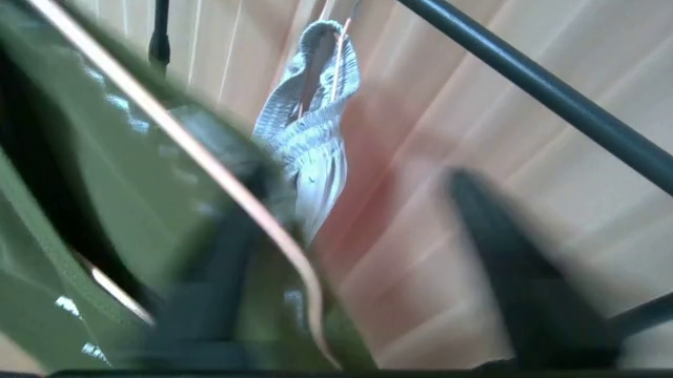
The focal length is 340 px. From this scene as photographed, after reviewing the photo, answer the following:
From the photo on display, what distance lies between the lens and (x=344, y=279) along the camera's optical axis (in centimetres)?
90.4

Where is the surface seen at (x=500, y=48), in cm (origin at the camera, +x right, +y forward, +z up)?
(12.5, 25.6, 10.7)

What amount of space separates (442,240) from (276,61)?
50.4 cm

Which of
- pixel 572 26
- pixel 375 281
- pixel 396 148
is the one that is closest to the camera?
pixel 572 26

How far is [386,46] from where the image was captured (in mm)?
520

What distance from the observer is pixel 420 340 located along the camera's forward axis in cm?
85.0

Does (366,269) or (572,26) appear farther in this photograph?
(366,269)

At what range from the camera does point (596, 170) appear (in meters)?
0.453

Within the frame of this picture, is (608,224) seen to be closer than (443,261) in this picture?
Yes

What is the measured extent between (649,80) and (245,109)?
0.761 meters

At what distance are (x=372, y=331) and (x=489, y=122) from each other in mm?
681

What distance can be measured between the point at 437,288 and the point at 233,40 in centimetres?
69.8

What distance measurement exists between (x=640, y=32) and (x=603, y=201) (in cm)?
21.7

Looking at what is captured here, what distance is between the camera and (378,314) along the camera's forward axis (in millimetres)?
893

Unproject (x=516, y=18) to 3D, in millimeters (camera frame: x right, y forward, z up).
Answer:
(224, 415, 211)

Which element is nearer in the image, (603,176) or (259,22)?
(603,176)

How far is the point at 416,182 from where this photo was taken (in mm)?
618

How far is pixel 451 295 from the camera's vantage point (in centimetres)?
70.9

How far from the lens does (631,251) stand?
1.595ft

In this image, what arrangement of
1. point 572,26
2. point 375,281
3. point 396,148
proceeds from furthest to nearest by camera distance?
1. point 375,281
2. point 396,148
3. point 572,26

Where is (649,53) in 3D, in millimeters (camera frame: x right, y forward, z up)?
(343, 368, 150)

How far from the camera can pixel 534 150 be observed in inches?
19.00

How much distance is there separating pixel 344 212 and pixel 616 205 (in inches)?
18.89
